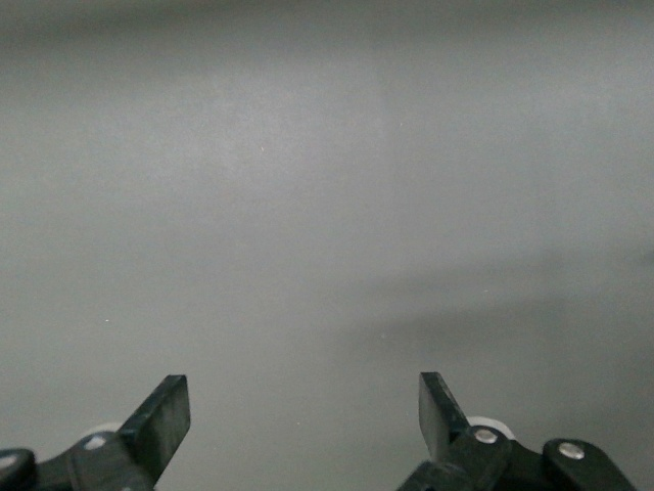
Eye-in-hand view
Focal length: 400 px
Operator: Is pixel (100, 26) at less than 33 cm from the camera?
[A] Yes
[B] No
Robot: [B] No
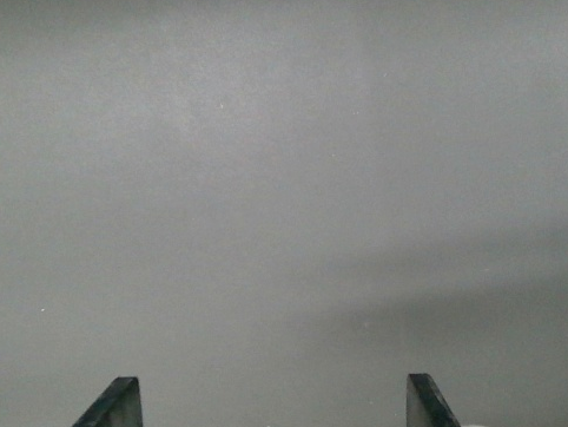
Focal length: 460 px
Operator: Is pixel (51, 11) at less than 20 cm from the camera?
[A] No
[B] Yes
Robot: [A] No
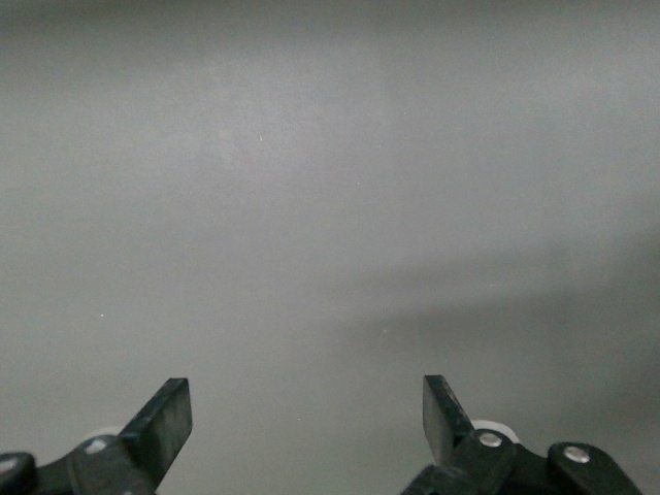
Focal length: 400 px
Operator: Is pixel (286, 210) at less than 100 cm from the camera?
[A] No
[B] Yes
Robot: [B] Yes
